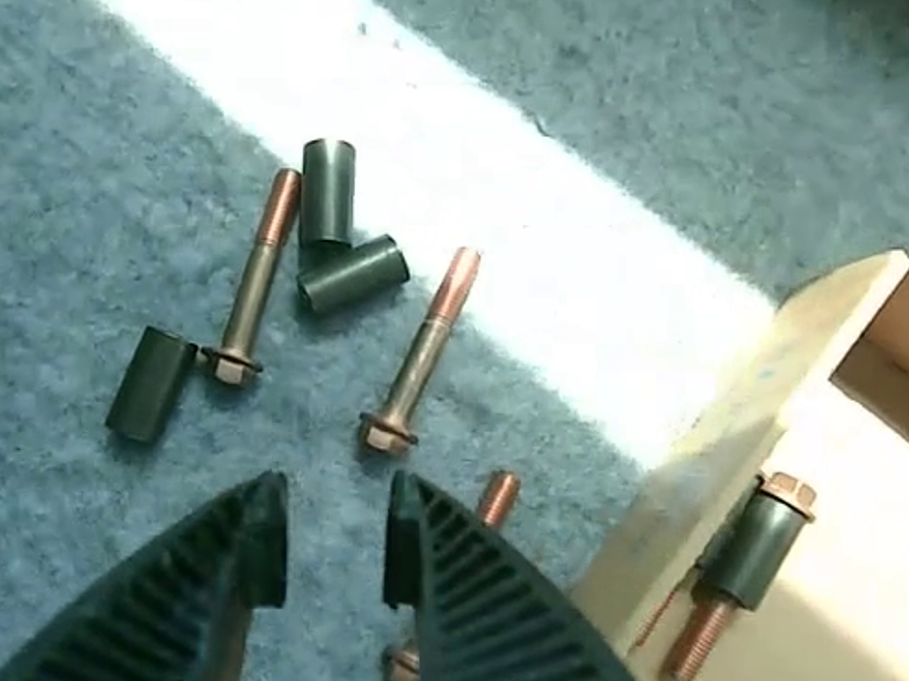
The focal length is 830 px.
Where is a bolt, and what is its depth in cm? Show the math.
Location: (424, 349)
Endpoints: (380, 450), (445, 272)
Size in the image = sqrt((445 - 380)**2 + (450 - 272)**2) = 189 px
True size ~ 6.4 cm
Depth = focal length * true size / size in the image = 830 * 6.4 / 189 = 28.1 cm
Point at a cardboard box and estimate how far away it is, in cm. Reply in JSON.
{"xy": [701, 436], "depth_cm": 26.9}
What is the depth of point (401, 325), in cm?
27.8
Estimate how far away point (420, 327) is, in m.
0.273
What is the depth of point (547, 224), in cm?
28.7
